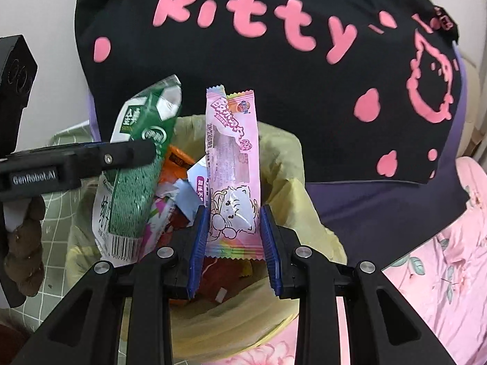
Planning a pinch grasp: is the pink snack wrapper narrower than the 0.06 m finger gap? Write 1 for yes and 0 for no. 1
checking depth order, the black cloth at pixel 149,12 or the pink snack wrapper nearer the camera? The pink snack wrapper.
